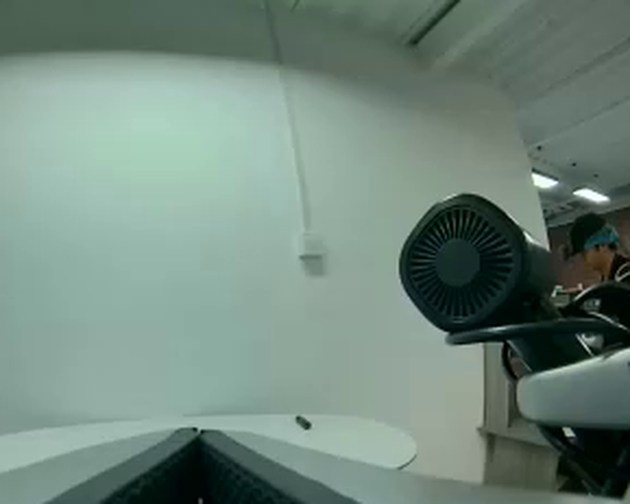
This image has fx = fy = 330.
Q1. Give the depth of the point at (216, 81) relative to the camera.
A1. 123.3 cm

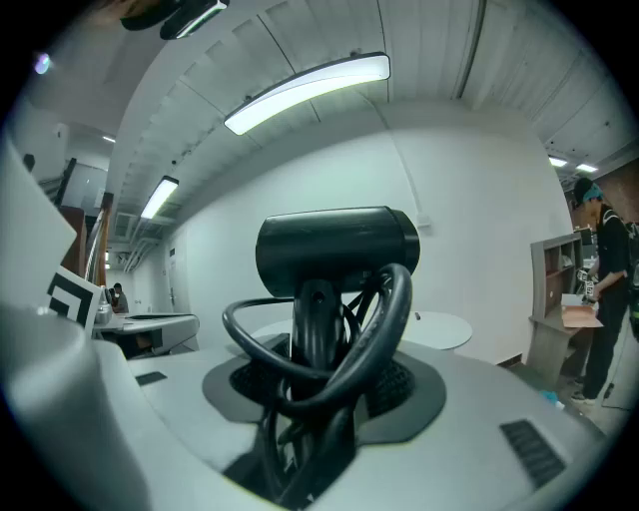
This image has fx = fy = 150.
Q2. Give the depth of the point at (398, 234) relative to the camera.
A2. 10.2 cm

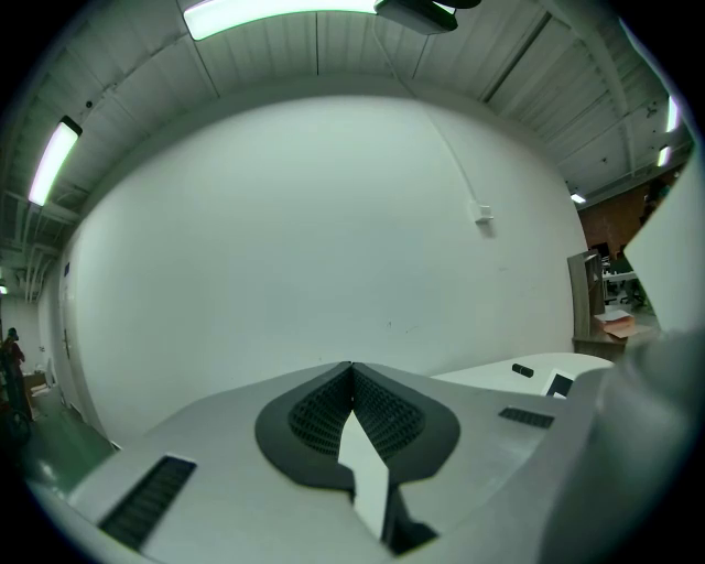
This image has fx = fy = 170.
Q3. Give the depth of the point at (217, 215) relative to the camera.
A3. 50.6 cm

